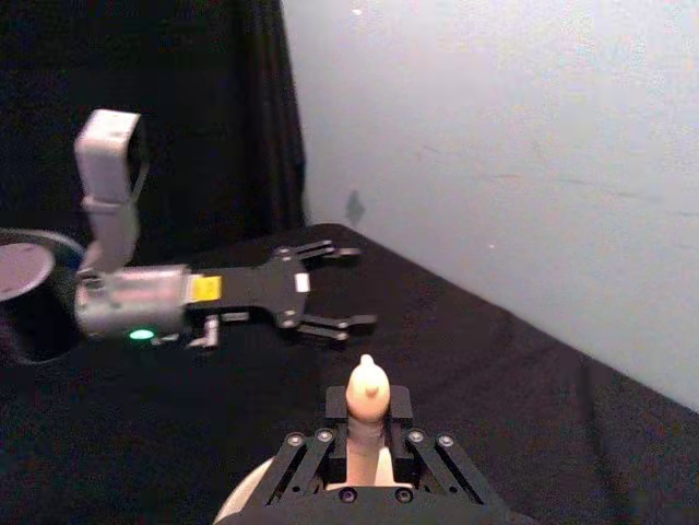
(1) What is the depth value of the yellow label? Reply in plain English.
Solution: Along the camera's viewing axis, the yellow label is 13.6 in out.
